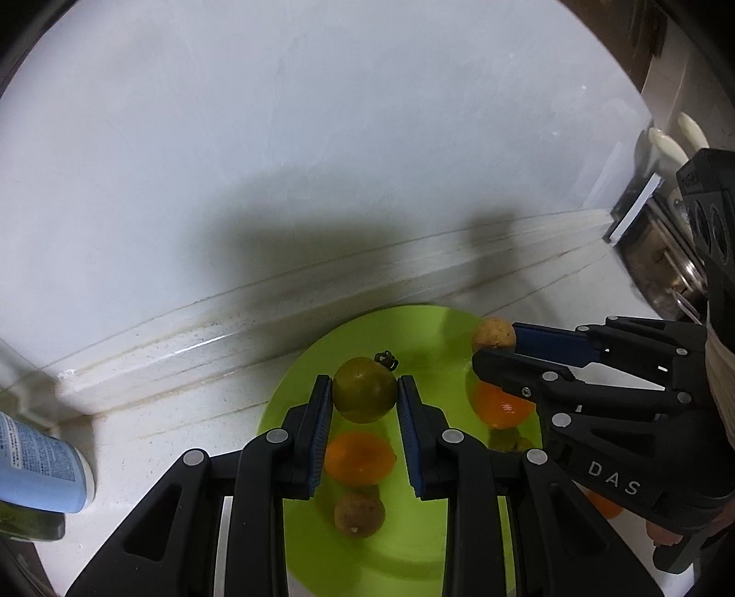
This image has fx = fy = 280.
Input: Kindly provide the distance between the small brown fruit seen at (359, 513) and the green fruit seen at (364, 391). A rough figure will do.
Output: That's roughly 73 mm.
Input: Looking at this photo, what's the depth of the green plate seen at (404, 551)? A rough figure will do.
Output: Maybe 124 mm.
Input: Where along the depth axis is the small brown fruit seen at (359, 513), counting from the camera? A rough figure will do.
Output: Roughly 118 mm.
Input: Which one's nearer, the spot at pixel (235, 378) or the spot at pixel (183, 171)?
Output: The spot at pixel (183, 171) is closest.
Input: hey which is further back, the spot at pixel (410, 459) or the green fruit seen at (364, 391)
Output: The green fruit seen at (364, 391) is farther.
